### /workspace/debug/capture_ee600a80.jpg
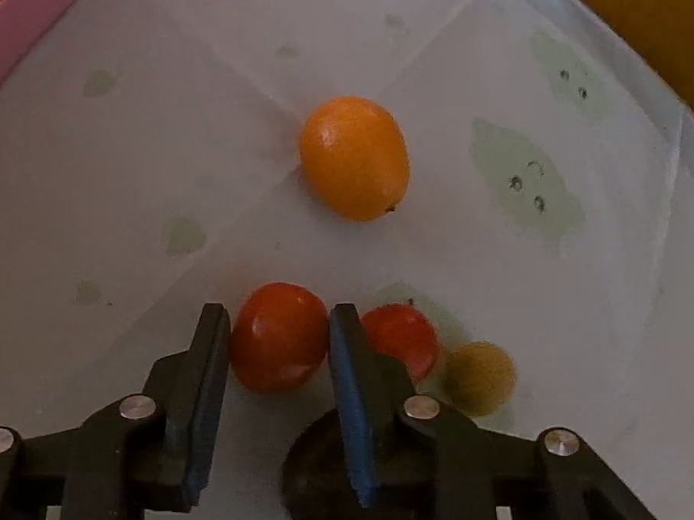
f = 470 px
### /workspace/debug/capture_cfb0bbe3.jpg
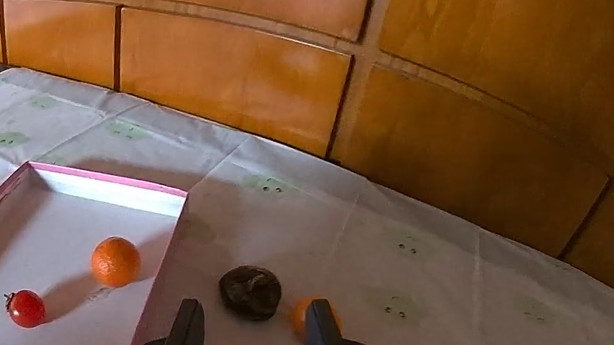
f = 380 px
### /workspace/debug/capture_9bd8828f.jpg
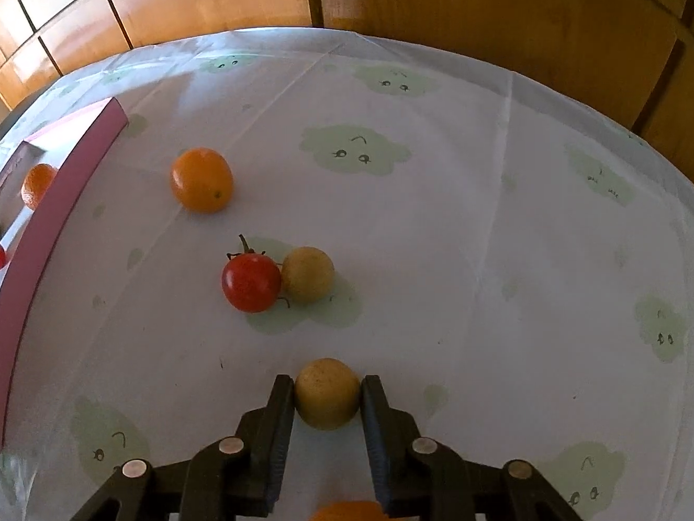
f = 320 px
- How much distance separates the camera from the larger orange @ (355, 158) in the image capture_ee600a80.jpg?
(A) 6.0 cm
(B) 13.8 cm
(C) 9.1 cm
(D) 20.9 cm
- B
